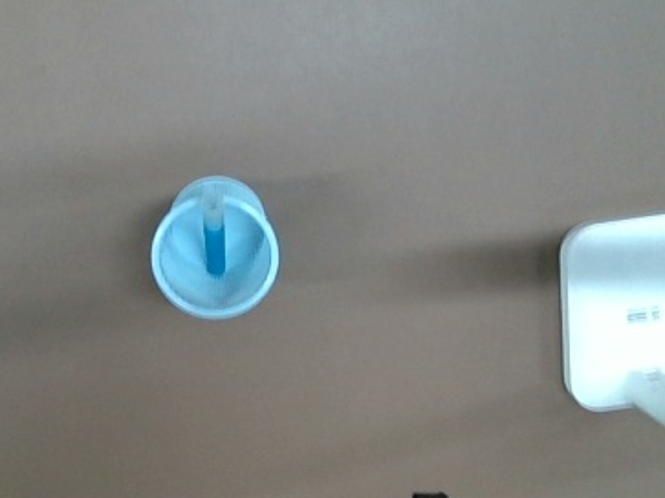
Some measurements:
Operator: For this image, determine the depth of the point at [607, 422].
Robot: Roughly 26.5 in.
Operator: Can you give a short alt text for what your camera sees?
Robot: A top-down view of a light blue cup and a white rounded object on a plain brown surface.
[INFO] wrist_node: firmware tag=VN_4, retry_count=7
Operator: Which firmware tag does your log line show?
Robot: VN_4
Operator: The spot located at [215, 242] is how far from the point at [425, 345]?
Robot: Roughly 8.5 in.
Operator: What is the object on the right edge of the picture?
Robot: A white object with rounded corners
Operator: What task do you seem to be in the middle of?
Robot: It isn't certain, but I may be handling a blue cup with a stick-like item in it on a brown surface.
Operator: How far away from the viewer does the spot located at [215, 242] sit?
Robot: Roughly 21.1 in.
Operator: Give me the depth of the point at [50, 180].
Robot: Roughly 22.1 in.
